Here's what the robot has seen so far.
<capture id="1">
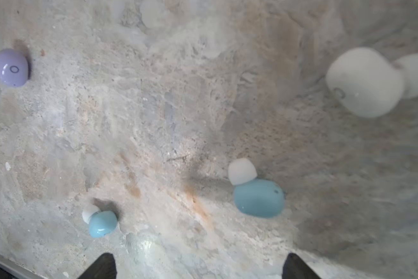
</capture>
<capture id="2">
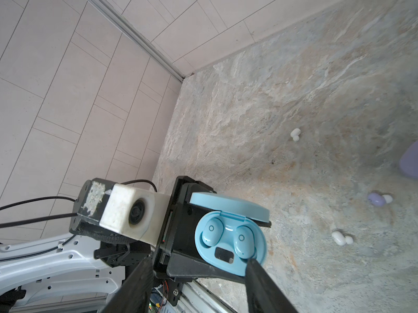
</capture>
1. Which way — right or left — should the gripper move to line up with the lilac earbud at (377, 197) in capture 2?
Right.
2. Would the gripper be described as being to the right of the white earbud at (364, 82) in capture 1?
Nope.
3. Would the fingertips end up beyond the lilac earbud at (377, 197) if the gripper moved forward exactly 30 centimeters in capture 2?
Yep.
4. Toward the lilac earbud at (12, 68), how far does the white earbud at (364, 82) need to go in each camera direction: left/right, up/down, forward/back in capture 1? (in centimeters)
15.8 centimeters left, 2.6 centimeters up, 6.5 centimeters forward.
